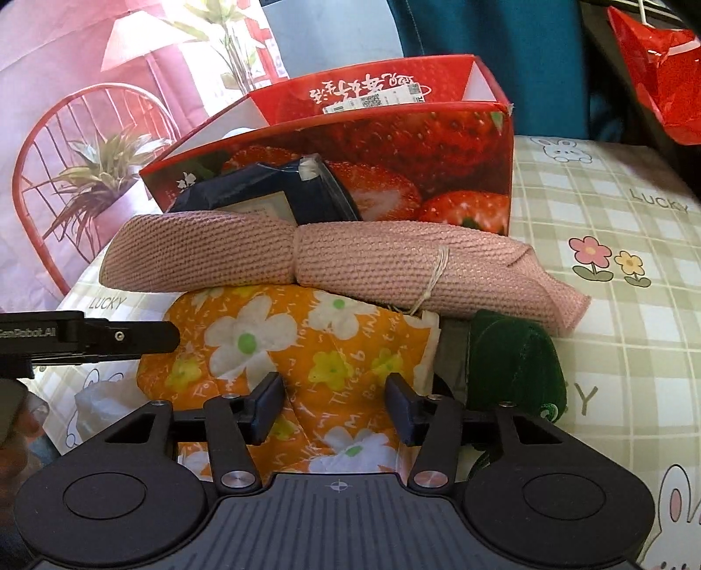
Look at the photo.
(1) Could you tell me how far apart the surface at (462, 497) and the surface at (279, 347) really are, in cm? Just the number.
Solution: 12.6
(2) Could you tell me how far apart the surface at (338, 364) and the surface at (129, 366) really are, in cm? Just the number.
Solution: 23.0
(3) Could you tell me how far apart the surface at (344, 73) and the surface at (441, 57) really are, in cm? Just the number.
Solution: 11.8
